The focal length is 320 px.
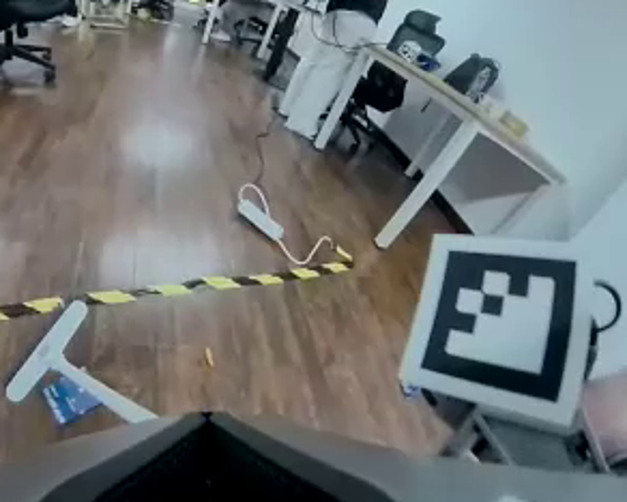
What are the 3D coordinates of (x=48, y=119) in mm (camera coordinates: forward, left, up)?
(1121, 1203, 665)

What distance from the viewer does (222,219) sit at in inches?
48.26

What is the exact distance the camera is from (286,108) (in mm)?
2343

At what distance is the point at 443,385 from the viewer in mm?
118

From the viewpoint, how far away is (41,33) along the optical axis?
1.839 metres

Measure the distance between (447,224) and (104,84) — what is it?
249.5cm

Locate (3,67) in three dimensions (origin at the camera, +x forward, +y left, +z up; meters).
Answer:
(1.239, 1.821, 1.227)

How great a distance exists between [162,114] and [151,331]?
4.504 ft

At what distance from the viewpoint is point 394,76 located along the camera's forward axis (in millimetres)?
2427

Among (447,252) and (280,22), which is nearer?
(447,252)

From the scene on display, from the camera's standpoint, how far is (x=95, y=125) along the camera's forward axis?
1251 mm

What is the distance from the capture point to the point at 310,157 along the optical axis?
81.01 inches

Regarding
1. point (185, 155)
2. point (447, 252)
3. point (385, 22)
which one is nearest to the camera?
point (447, 252)

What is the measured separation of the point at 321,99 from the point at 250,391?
192.6 cm

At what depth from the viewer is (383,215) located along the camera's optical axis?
1.962m

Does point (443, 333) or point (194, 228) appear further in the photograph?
point (194, 228)

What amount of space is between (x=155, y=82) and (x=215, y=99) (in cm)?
44.2

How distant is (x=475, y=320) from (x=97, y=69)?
2506mm

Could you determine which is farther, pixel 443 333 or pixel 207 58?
pixel 207 58

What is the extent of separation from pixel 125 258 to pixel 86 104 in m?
1.133

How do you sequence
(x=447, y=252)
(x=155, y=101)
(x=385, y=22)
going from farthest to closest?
(x=385, y=22)
(x=155, y=101)
(x=447, y=252)

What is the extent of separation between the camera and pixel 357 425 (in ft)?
3.018

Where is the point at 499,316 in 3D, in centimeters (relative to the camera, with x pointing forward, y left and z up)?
(12.0, -6.9, -2.3)
